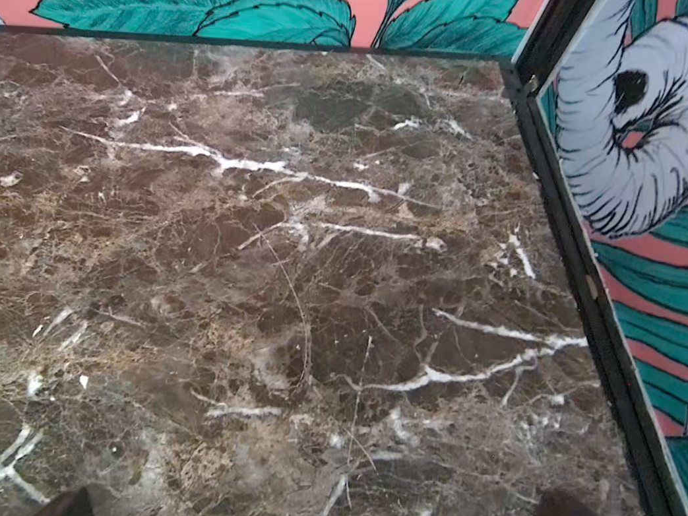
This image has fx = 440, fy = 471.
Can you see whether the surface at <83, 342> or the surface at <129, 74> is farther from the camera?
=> the surface at <129, 74>
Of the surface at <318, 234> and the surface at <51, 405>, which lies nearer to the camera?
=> the surface at <51, 405>
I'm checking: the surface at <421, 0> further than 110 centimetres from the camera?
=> no
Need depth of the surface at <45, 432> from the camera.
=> 25.5 centimetres
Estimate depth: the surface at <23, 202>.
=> 32.1 centimetres
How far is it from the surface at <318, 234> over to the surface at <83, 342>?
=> 18.1 centimetres
